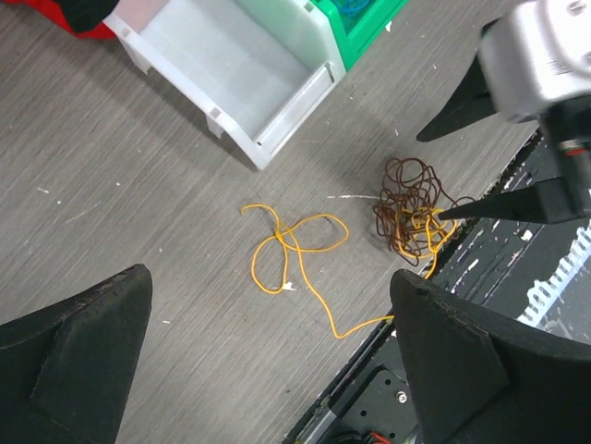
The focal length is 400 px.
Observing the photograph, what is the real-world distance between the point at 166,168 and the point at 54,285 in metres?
0.150

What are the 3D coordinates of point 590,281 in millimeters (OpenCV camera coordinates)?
(324, 66, 451)

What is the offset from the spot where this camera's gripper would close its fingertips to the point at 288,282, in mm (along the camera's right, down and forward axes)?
(2, 41, 248)

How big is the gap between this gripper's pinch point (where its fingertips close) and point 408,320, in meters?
0.052

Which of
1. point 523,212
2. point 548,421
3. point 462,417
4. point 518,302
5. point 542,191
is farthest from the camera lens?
point 518,302

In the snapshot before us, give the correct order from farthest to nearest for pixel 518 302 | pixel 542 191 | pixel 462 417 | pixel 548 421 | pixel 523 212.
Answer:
pixel 518 302, pixel 523 212, pixel 542 191, pixel 462 417, pixel 548 421

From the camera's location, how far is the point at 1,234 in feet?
1.147

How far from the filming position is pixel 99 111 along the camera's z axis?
0.361m

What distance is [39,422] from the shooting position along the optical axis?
76 millimetres

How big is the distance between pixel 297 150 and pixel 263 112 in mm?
49

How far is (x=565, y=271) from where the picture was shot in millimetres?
446

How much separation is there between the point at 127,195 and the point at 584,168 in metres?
0.343

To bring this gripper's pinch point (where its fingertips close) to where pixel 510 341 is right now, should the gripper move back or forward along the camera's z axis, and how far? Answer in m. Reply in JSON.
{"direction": "back", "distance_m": 0.071}

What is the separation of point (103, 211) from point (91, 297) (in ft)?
0.952

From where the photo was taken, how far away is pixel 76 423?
0.296 feet

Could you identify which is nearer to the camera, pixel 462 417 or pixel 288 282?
pixel 462 417

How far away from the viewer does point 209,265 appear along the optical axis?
1.257 ft

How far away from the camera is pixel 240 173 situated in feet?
1.265

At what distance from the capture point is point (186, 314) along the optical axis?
0.381 meters

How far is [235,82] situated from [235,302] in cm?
21.2

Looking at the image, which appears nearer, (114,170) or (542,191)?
(542,191)

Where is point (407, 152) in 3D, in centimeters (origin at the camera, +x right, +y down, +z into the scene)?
(11.4, -7.1, 41.4)

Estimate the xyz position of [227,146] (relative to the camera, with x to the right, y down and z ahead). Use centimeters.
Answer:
(-6.6, -7.3, 38.3)

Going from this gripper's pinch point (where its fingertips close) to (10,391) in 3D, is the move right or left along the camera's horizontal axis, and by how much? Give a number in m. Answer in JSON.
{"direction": "left", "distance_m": 0.041}

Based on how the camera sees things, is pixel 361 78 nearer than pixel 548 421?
No

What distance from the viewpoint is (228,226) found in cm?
38.5

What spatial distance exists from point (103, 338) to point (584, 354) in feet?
0.347
